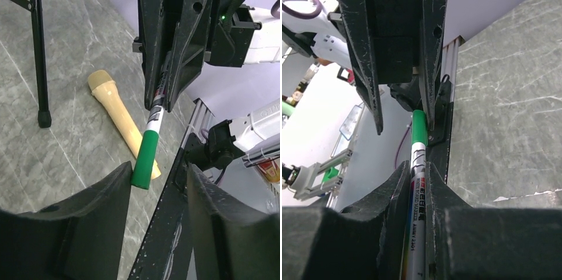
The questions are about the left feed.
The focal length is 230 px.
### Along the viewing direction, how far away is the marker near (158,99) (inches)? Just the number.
7

